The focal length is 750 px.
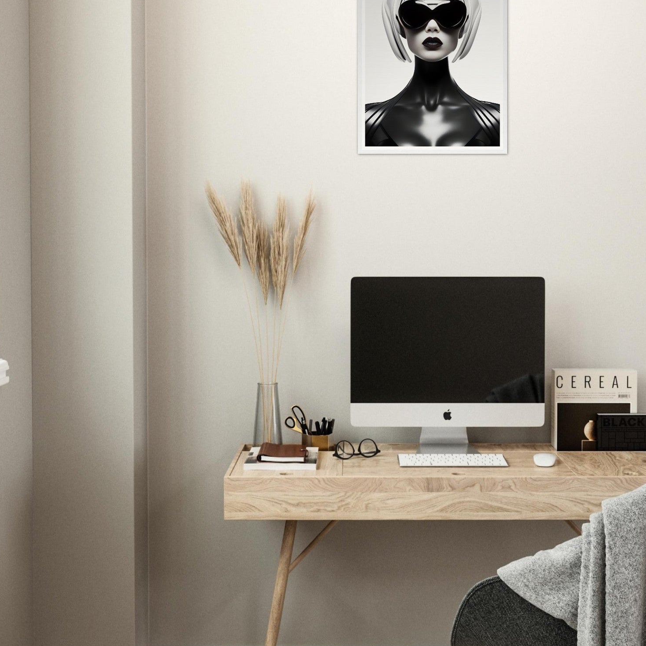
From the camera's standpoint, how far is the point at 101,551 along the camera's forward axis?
2.18 metres

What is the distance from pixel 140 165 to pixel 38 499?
1.00m

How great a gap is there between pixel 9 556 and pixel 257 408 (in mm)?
746

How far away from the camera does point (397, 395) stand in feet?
6.86

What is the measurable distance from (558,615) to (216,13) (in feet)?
6.05

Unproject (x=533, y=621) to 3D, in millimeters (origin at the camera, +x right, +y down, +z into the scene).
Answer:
(434, 613, 1565)

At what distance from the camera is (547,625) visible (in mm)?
1554

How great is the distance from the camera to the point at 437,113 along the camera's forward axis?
7.24 ft

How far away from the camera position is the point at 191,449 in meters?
2.32

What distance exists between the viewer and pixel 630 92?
2190mm

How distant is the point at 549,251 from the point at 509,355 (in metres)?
0.38

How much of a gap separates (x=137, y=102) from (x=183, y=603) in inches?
59.4

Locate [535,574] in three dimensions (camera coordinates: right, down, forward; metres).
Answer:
(0.43, 0.50, 1.51)

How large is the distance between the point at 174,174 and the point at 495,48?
1039 mm

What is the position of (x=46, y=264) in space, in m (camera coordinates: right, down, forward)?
(-0.77, -0.16, 2.11)

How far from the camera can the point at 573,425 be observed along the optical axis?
2.14m

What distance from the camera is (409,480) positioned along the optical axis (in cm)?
192

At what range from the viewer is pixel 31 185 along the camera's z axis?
2099 millimetres
